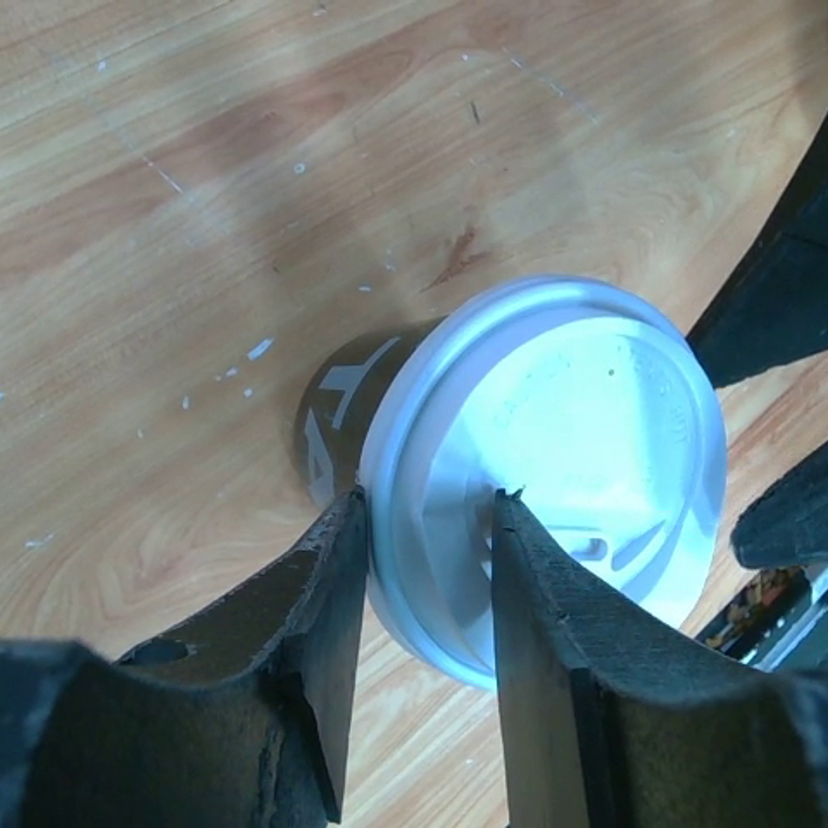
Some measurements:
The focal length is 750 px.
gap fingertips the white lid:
0.032 m
